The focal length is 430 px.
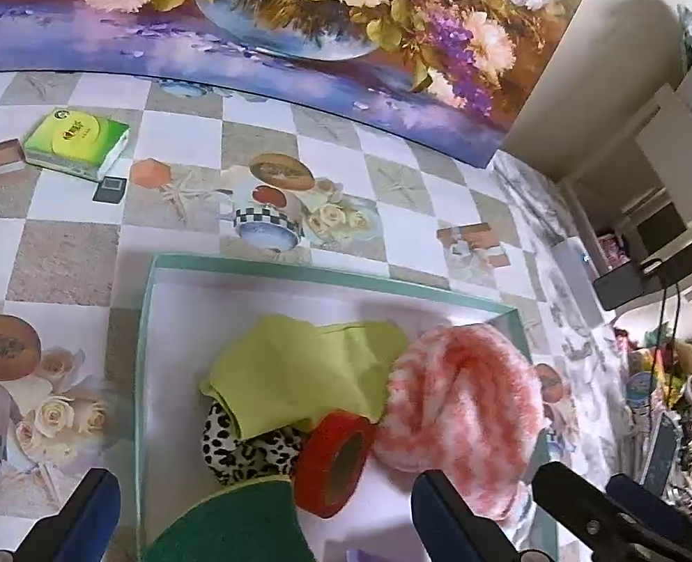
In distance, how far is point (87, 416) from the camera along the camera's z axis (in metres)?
0.184

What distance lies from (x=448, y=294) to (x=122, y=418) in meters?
0.237

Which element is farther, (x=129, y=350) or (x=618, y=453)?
(x=618, y=453)

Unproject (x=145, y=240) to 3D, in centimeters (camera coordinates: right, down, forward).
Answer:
(-12.5, -2.9, 25.1)

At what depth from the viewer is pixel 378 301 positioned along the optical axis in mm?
305

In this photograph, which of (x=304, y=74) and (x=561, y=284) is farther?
(x=561, y=284)

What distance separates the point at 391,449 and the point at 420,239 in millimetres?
196

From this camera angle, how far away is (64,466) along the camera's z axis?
6.50 inches

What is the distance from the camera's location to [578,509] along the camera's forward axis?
0.125 meters

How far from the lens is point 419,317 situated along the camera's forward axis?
324mm

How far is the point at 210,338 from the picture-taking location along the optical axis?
9.29 inches

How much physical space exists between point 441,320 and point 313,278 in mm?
121

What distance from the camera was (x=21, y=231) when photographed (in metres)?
0.213

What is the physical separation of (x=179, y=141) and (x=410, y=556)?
34.0 cm

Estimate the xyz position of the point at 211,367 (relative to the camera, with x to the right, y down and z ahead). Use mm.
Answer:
(-75, 48, 228)

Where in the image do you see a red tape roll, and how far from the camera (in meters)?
(333, 464), 0.193 meters

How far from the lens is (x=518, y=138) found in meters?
0.588

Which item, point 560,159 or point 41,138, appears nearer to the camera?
point 41,138
